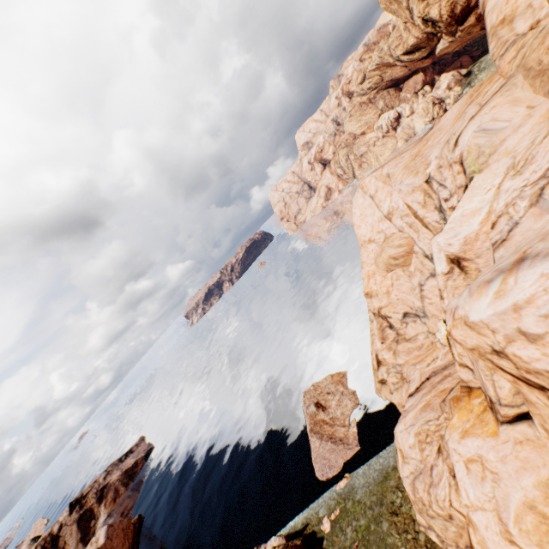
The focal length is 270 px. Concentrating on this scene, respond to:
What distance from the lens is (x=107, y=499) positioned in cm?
7462

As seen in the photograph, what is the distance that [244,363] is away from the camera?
7575cm

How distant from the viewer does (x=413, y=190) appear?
21375 mm

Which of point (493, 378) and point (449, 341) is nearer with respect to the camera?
point (493, 378)

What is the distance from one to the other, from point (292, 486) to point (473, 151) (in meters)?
38.9

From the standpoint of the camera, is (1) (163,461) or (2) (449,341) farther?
(1) (163,461)

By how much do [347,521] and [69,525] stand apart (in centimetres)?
8739

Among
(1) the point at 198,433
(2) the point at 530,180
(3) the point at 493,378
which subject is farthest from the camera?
(1) the point at 198,433

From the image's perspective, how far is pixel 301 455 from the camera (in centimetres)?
3628

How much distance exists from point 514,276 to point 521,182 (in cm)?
752

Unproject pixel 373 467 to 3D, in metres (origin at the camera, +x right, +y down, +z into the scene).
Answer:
(9.87, 19.27, 27.34)

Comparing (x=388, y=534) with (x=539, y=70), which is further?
(x=388, y=534)

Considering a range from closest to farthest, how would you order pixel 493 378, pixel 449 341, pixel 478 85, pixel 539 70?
1. pixel 493 378
2. pixel 539 70
3. pixel 449 341
4. pixel 478 85

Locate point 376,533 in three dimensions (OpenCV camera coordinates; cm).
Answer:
(798, 2030, 2155)

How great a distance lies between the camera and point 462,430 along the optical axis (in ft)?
49.4

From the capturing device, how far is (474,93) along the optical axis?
18.6 m

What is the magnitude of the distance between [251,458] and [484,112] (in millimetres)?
50306

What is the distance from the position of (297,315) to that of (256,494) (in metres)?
40.0

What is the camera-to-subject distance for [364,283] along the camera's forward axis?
1395 inches

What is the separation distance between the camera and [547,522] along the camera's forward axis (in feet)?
35.7

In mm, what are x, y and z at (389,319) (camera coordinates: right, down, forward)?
(14406, 5665, 34531)

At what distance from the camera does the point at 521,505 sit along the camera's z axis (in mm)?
11656

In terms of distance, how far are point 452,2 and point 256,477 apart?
356ft
